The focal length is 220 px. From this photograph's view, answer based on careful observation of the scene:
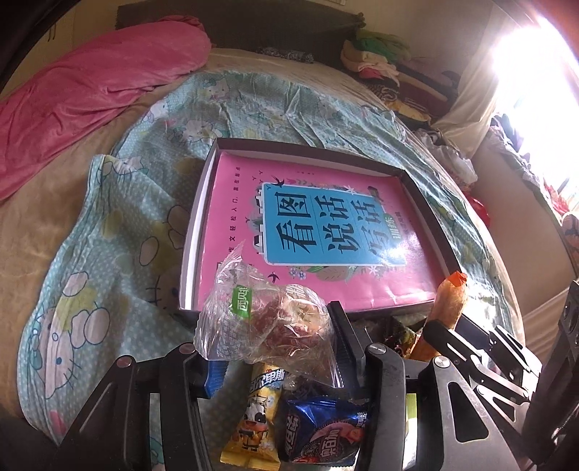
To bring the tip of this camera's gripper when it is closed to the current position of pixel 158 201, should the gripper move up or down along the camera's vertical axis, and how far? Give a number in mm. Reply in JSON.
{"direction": "up", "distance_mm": 82}

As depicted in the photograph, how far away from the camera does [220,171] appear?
0.252 m

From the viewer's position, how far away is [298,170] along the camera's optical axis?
0.954ft

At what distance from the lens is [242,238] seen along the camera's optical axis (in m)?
0.211

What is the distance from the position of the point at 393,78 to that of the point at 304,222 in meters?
1.653

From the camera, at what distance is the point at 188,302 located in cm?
14.7

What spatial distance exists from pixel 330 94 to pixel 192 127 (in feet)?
1.913

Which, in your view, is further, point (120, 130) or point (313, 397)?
point (120, 130)

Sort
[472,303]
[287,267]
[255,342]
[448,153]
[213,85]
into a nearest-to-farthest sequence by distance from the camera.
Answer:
[255,342], [287,267], [472,303], [213,85], [448,153]

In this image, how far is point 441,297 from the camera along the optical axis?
0.432ft

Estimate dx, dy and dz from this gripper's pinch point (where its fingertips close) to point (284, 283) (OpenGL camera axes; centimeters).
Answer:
(0.0, 0.4, -6.3)

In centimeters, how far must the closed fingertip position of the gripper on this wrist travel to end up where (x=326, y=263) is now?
9.5

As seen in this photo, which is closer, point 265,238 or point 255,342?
point 255,342

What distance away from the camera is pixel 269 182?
26.6 cm

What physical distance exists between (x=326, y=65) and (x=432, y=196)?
1661mm

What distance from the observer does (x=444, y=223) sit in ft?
1.025

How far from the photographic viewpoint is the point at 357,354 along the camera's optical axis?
0.243 feet

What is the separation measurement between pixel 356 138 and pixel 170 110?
406mm

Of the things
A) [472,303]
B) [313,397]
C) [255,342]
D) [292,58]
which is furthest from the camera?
[292,58]

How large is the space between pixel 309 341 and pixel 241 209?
17.2 centimetres

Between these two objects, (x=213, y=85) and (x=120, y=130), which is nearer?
(x=120, y=130)

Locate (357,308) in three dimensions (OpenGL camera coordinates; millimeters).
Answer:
(66, -55, -194)

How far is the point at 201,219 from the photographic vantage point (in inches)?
8.01

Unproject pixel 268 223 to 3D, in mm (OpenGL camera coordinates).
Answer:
(-17, 26, -229)

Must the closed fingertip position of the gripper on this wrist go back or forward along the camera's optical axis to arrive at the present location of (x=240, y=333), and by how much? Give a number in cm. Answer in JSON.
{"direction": "back", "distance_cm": 4.3}

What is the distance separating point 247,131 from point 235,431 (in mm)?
390

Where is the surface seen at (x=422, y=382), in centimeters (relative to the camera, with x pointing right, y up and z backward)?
(5.2, -5.1, -6.1)
